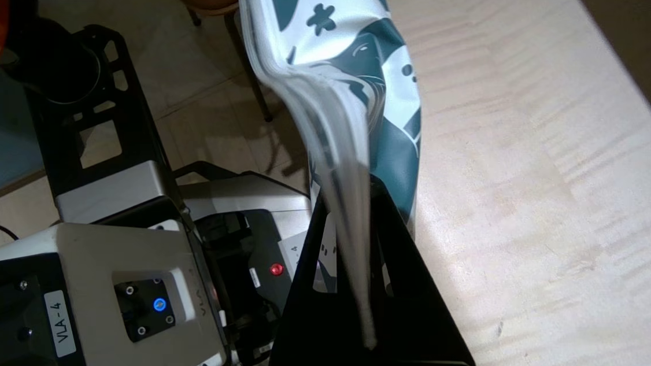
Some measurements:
- How much further away from here is the spot at (272, 127) than the spot at (581, 158)?
- Roughly 83.7 centimeters
- How much further away from here is the spot at (220, 31) than the spot at (267, 246)?
- Roughly 39.6 centimeters
- How much further away from here is the spot at (276, 267) than the spot at (596, 42)?
- Roughly 49.0 centimeters
- Tell me how far it is between the spot at (267, 246) and the spot at (272, 127).
- Roughly 43.5 centimeters
- Judging from the image, how far is the spot at (581, 158) from the spot at (276, 267)?
- Roughly 61.3 centimeters
- what's the real distance the spot at (220, 31) to the spot at (150, 313)
- Roughly 97.6 centimeters
